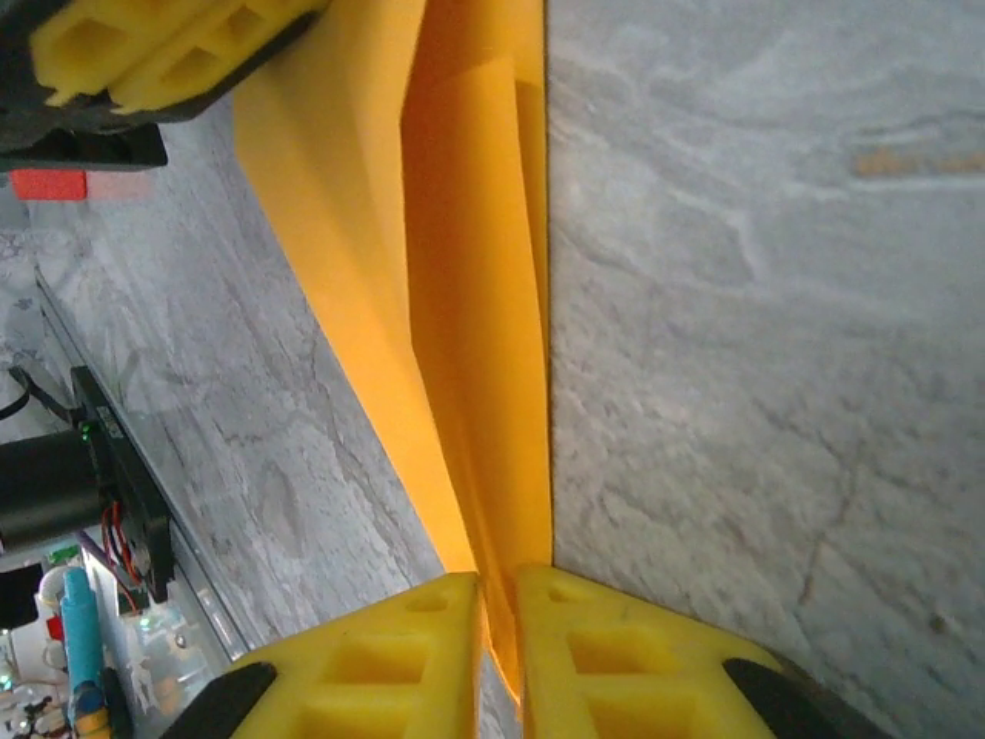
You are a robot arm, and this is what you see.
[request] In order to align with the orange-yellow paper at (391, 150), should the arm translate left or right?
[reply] left
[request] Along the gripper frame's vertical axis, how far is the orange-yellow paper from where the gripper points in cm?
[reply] up 6.3 cm
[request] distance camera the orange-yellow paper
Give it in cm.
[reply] 9.8 cm
